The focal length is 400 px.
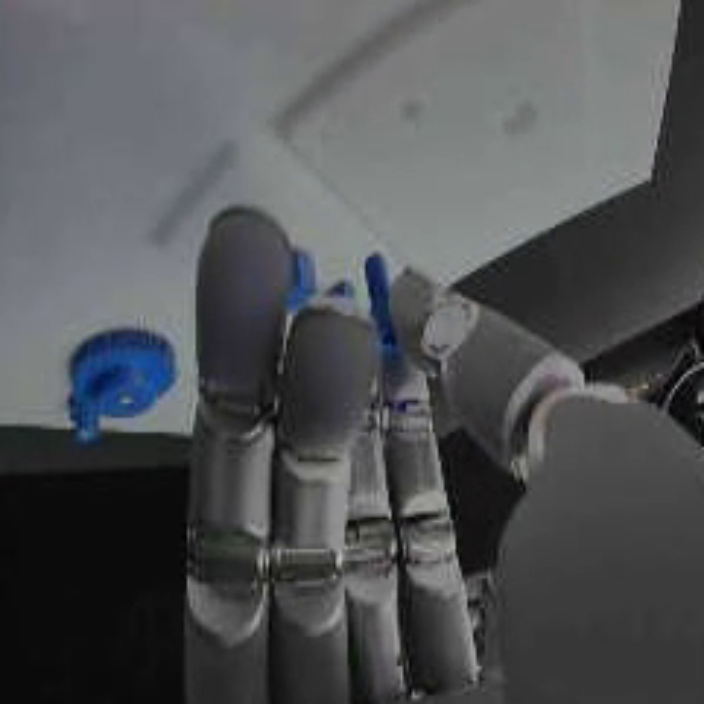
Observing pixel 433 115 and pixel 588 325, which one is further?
pixel 588 325

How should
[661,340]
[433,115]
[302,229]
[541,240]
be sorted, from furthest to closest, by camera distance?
[661,340] → [541,240] → [302,229] → [433,115]

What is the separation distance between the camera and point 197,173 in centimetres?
15.4

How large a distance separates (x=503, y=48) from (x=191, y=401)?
0.268 meters

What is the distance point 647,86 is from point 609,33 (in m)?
0.047

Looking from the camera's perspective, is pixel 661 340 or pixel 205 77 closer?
pixel 205 77

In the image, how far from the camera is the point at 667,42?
0.128 metres

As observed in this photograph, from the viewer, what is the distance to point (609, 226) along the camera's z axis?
10.21 inches

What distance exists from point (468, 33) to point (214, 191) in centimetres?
10.9

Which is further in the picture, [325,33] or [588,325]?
[588,325]

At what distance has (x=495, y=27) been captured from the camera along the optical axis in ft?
0.413

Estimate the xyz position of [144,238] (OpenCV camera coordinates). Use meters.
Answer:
(-0.093, -0.042, 0.168)

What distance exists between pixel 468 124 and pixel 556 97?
1.71 inches

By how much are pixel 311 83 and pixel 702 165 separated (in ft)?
0.895

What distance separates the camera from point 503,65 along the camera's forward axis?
0.459 feet

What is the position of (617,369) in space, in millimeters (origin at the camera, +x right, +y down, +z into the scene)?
(878, 15, 1102)

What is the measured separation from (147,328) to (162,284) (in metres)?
0.032

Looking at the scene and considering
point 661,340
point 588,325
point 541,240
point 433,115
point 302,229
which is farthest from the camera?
point 661,340

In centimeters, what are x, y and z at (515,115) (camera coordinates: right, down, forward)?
(6.8, -9.1, 16.1)

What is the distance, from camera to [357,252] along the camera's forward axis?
0.733 ft

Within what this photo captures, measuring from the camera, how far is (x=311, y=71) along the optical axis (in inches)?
5.22

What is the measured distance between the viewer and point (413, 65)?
0.136m

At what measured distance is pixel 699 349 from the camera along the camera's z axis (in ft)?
3.248
